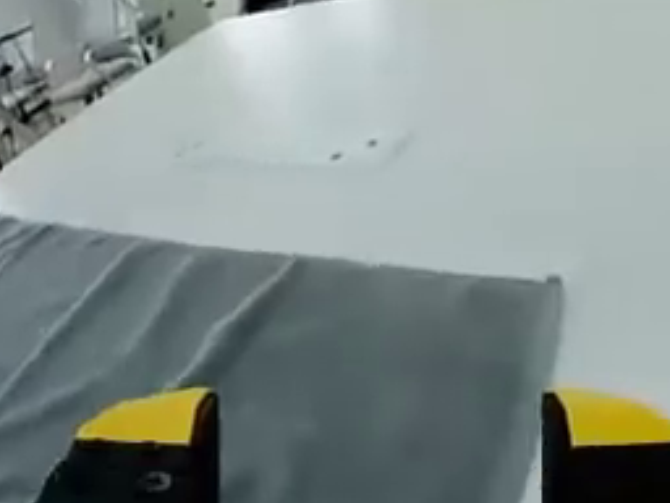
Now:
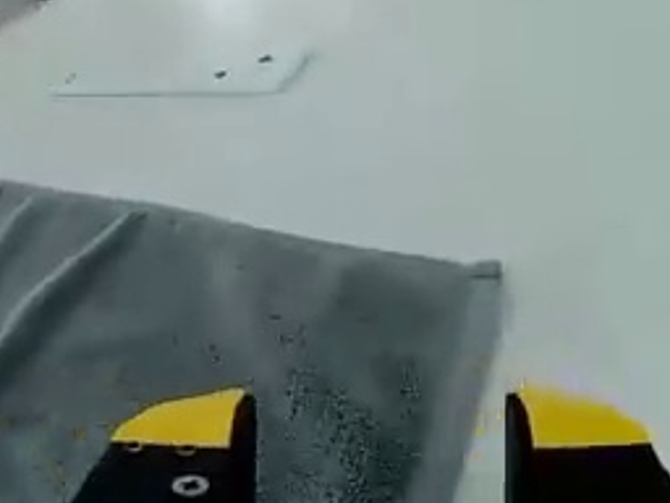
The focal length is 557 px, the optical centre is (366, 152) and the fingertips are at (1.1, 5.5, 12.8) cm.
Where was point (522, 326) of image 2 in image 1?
[575, 330]
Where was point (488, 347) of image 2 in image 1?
[552, 354]
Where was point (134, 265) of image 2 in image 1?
[304, 302]
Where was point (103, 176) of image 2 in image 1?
[247, 234]
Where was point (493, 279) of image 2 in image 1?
[557, 294]
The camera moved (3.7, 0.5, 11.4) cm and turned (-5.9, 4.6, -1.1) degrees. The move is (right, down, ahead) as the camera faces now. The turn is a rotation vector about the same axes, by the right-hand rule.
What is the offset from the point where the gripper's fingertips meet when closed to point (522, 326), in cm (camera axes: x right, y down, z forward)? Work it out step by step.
Same point in image 1: (575, 330)
Lens distortion: too large to triangulate
Depth ≈ 16.9 cm
Right of the camera ≈ 5.1 cm
Down from the camera ≈ 5.6 cm
Offset = (right, down, depth) − fingertips = (5.1, 5.6, 16.9) − (1.1, 5.5, 12.8) = (4.0, 0.1, 4.1) cm
Between the fingers? no
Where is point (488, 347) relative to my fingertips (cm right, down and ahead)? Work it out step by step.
Same point in image 1: (552, 354)
Lens distortion: too large to triangulate
Depth ≈ 16.5 cm
Right of the camera ≈ 3.9 cm
Down from the camera ≈ 6.2 cm
Offset = (right, down, depth) − fingertips = (3.9, 6.2, 16.5) − (1.1, 5.5, 12.8) = (2.8, 0.7, 3.7) cm
Between the fingers? no
